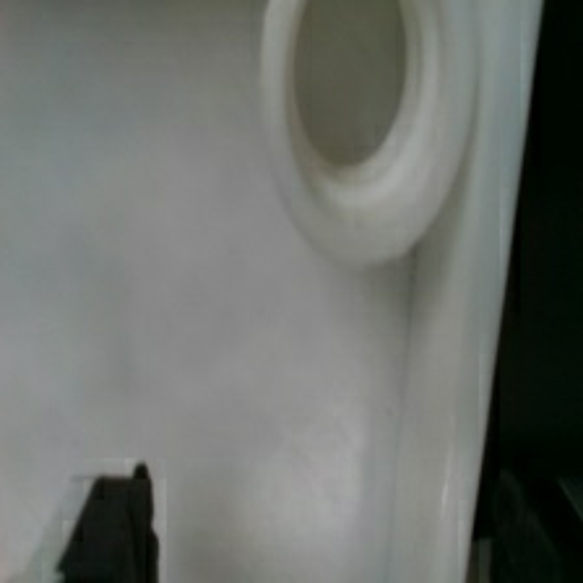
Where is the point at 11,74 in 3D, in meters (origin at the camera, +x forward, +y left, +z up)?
(0.089, 0.062, 0.026)

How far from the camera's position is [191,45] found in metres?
0.090

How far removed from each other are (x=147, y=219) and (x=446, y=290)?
0.073 m

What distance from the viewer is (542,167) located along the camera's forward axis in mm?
99

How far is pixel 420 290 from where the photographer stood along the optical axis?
0.337 feet

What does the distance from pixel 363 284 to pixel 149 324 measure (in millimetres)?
52

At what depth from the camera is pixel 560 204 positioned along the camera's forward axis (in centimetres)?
10.1

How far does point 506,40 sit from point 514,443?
2.38 inches

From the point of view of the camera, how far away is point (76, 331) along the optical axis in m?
0.099

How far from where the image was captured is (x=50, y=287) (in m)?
0.097

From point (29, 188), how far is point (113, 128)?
0.021m

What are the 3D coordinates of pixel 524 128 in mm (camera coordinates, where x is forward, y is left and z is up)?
(97, -54, 21)

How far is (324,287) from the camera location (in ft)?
0.330

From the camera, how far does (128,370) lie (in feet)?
0.333

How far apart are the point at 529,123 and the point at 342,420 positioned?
61 millimetres

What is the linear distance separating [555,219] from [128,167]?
0.103 m

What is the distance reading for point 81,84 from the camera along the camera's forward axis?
9.0 centimetres

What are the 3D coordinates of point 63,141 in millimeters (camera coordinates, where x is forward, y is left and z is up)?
(92, 52, 18)
